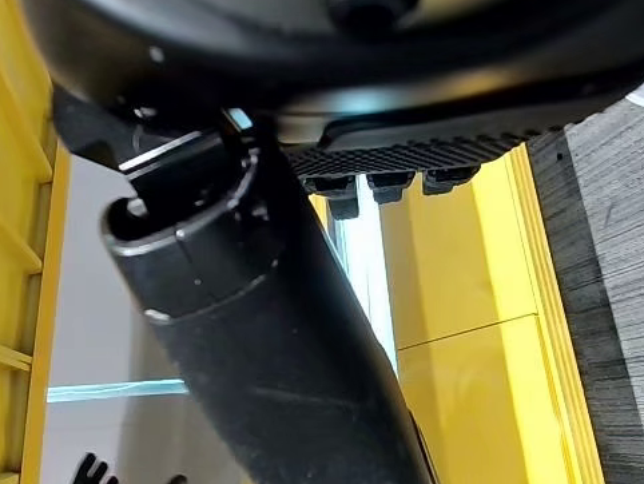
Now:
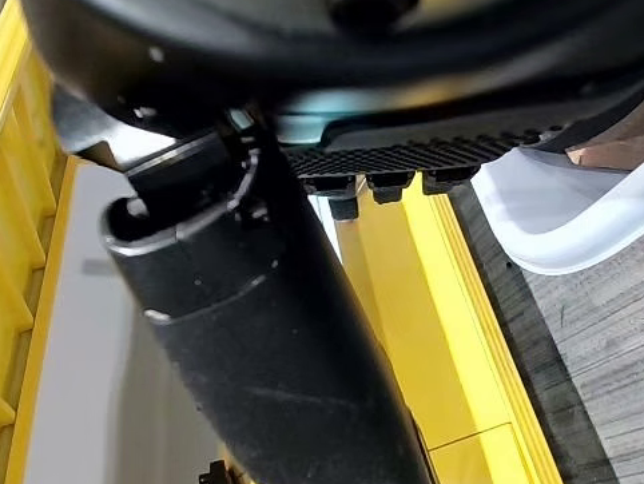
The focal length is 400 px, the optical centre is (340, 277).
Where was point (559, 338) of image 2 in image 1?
[599, 238]
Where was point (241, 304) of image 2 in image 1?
on the gripper
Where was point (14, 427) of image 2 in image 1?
[42, 278]
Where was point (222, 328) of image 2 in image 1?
on the gripper
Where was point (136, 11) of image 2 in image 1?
on the gripper
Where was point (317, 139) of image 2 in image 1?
on the gripper
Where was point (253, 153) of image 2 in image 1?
on the gripper
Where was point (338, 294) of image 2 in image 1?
on the gripper
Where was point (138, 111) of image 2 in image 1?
on the gripper
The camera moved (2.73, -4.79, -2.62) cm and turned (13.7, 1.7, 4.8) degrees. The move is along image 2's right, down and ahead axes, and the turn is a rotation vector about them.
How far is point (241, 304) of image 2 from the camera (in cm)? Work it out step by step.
Same point in image 1: it moves with the camera, so can't triangulate
Depth ≈ 6.1 cm
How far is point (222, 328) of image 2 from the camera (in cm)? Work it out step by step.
Same point in image 1: it moves with the camera, so can't triangulate
Depth ≈ 6.2 cm
